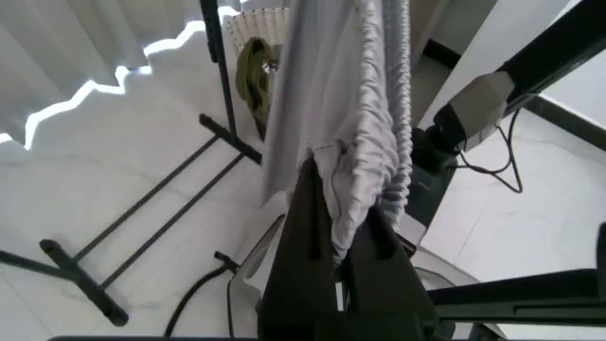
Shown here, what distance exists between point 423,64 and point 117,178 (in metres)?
1.59

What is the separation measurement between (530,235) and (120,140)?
68.37 inches

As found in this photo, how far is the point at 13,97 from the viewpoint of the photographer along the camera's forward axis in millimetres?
1152

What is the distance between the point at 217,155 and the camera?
4.245 ft

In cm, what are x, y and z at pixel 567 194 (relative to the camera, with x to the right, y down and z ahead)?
(117.7, 9.9, 135.7)

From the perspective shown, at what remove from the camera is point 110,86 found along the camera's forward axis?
1388 mm

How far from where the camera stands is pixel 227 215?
1.17 m

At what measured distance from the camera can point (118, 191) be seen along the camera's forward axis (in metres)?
1.18

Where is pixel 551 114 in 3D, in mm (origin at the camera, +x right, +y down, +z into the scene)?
(1236, -290, 1516)

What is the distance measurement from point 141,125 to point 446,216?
4.387ft

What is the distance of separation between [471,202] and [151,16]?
5.348 ft

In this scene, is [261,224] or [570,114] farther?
[570,114]

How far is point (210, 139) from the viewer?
52.10 inches

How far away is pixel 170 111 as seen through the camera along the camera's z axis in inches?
54.47

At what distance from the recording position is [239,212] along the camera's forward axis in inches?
46.50

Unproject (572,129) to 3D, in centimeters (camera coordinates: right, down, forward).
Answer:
(132.6, -21.3, 150.1)

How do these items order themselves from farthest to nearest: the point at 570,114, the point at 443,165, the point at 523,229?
the point at 570,114 → the point at 523,229 → the point at 443,165

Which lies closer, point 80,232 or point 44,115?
point 80,232

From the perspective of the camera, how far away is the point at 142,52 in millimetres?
1410

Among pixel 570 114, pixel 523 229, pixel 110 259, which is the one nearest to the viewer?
pixel 110 259

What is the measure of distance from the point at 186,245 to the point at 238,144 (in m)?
0.45

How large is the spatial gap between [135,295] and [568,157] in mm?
1936
